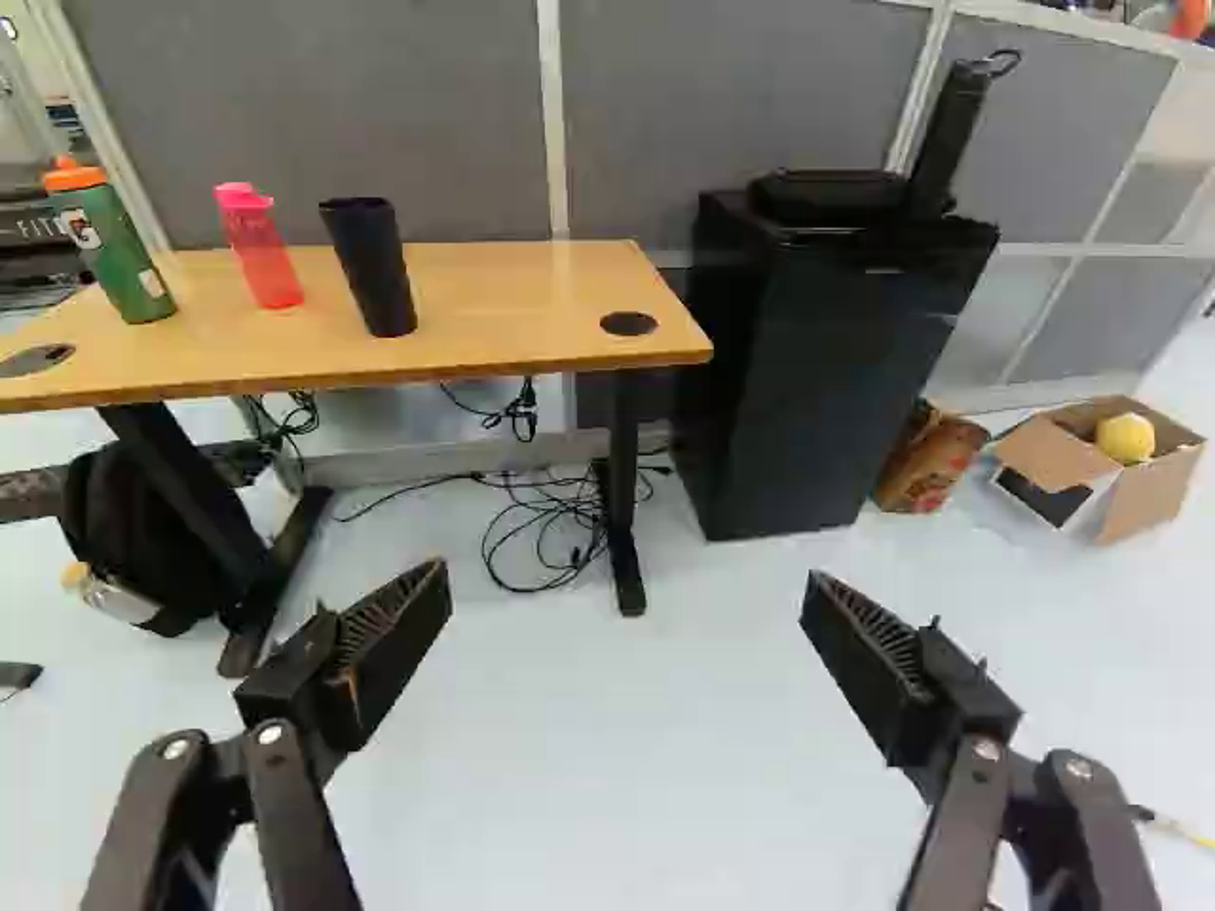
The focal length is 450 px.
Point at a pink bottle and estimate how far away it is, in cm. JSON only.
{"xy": [251, 228], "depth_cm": 67.2}
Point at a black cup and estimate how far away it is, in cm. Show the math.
Position in the image: (361, 223)
Opposite edges: (344, 271), (402, 259)
Span in pixels = √((402 - 344)² + (271 - 259)²) = 59 px
Physical span ≈ 7.7 cm
Distance = focal length · physical span / span in pixels = 450 · 7.7 / 59 = 58.7 cm
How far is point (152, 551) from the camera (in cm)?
96.0
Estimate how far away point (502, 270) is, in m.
0.954
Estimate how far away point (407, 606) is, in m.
0.149
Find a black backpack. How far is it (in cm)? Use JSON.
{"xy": [124, 530], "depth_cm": 90.2}
